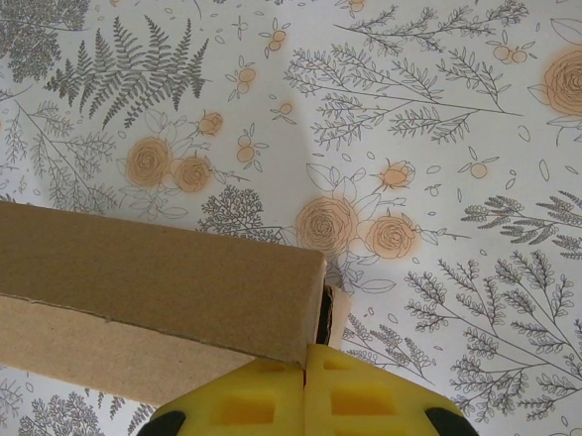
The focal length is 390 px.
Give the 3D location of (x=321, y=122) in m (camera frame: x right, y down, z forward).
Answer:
(0.021, -0.065, 0.262)

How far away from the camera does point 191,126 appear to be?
0.291 metres

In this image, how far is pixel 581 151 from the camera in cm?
21.4

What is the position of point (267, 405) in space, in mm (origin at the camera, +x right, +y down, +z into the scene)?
(-4, 35, 72)

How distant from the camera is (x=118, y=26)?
0.331 metres

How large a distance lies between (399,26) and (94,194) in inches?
10.11

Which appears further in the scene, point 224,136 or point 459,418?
point 224,136

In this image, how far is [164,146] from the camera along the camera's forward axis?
0.295 metres

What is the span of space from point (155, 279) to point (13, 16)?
0.412 metres

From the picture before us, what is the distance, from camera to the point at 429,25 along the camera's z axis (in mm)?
253

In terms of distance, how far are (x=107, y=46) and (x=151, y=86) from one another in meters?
0.065

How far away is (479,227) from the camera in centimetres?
22.2

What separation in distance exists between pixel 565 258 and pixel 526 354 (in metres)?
0.057

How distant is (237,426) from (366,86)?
0.782 ft

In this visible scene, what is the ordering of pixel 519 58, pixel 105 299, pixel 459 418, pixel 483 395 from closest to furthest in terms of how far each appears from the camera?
pixel 459 418, pixel 105 299, pixel 483 395, pixel 519 58

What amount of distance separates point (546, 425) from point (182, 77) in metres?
0.324

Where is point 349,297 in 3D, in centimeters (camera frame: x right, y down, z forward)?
(3.6, 4.9, 23.5)

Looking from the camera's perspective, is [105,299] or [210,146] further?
[210,146]

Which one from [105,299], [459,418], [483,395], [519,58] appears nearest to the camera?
[459,418]

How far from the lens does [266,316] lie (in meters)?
0.086

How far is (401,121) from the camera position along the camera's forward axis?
246 millimetres

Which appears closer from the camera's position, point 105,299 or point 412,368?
point 105,299

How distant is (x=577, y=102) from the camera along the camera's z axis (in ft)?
0.717
